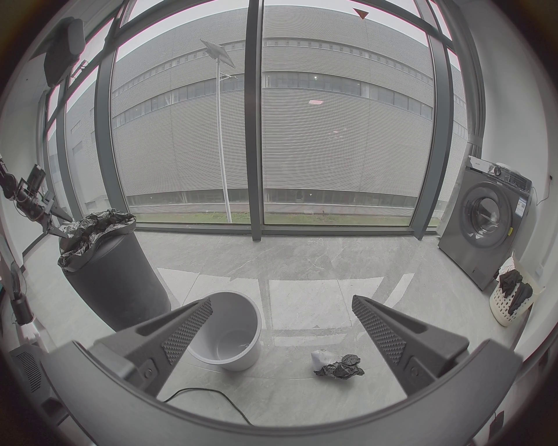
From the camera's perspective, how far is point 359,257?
0.867 meters

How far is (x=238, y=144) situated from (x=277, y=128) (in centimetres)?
27.2

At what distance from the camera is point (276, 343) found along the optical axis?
487 millimetres

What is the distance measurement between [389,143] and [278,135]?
79.1cm

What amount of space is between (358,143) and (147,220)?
6.197ft

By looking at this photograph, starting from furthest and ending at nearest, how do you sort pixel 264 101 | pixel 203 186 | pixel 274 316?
pixel 203 186
pixel 264 101
pixel 274 316

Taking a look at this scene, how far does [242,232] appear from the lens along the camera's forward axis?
1.126m

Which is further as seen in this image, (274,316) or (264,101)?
(264,101)

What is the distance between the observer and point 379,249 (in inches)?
36.12

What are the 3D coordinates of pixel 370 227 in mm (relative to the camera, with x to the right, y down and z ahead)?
(739, 33, 1101)

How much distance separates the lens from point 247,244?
1.021m

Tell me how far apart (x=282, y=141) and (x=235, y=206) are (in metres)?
0.569

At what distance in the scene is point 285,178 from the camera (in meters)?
1.001

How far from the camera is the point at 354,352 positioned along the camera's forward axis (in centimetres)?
41.3

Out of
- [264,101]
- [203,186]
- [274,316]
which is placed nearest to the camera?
[274,316]

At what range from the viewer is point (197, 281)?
736mm

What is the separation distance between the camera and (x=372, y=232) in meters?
1.062

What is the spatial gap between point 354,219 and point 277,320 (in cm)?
93.6

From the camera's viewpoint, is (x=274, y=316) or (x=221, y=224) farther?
(x=221, y=224)

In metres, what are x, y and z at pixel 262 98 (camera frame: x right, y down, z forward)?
(-0.099, -0.783, 0.770)

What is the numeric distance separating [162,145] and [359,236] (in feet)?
5.373

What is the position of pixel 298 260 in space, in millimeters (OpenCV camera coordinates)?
(113, 219, 869)

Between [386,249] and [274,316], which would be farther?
[386,249]
